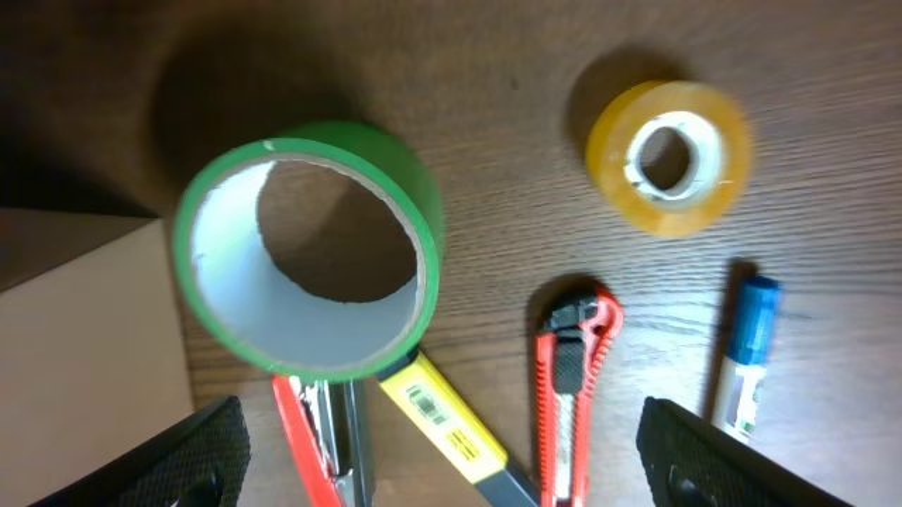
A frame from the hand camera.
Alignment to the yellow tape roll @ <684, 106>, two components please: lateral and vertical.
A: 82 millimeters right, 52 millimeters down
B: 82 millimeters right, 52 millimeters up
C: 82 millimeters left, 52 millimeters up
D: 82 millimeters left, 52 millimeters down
B
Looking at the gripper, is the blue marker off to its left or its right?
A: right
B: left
A
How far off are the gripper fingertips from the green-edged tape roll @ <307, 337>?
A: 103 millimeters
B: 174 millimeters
A
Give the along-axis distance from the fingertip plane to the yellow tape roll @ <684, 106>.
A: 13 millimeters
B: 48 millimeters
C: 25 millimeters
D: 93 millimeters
D
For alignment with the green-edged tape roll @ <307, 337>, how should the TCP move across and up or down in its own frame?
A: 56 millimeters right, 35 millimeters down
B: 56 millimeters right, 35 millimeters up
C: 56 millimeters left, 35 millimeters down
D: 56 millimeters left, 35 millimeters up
C
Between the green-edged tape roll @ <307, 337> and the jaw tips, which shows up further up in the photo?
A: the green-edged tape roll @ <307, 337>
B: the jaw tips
A
